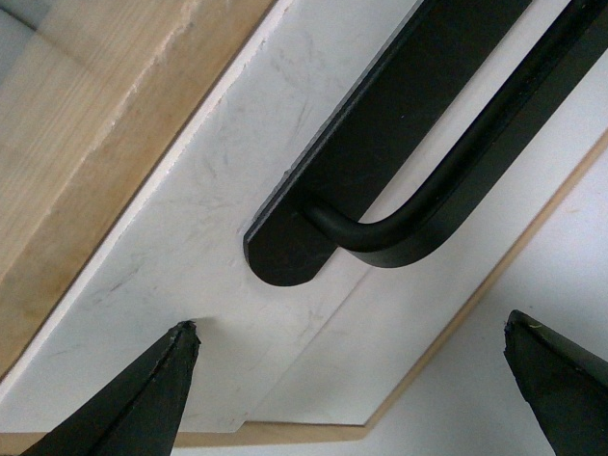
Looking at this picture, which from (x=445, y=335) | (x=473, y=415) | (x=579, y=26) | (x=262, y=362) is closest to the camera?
(x=579, y=26)

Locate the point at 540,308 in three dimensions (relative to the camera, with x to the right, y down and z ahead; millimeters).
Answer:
(125, 43, 201)

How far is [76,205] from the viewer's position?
0.07 m

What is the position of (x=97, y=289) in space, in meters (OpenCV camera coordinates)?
(-0.045, 0.013, 0.083)

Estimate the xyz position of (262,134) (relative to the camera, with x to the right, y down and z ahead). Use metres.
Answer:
(-0.009, -0.020, 0.084)

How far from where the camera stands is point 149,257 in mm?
85

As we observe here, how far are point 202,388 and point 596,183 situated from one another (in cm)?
22.7

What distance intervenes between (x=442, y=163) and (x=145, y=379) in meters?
0.07

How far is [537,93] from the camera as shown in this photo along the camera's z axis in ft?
0.25

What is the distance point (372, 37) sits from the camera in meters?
0.09

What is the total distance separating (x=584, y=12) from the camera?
0.08 meters

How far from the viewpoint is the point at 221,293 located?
0.10m

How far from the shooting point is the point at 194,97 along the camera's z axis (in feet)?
0.25

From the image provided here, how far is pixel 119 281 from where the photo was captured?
84 millimetres

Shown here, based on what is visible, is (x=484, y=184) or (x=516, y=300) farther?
(x=516, y=300)

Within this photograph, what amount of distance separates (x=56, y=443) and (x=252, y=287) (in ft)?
0.18

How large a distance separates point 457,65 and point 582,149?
15.3cm

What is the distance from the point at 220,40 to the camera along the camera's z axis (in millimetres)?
74

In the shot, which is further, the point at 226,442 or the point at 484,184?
the point at 226,442

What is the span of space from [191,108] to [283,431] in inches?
5.54

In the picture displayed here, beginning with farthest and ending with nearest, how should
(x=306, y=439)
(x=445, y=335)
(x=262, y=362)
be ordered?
(x=445, y=335) → (x=306, y=439) → (x=262, y=362)

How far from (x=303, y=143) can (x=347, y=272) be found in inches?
1.98

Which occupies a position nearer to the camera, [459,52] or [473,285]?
[459,52]
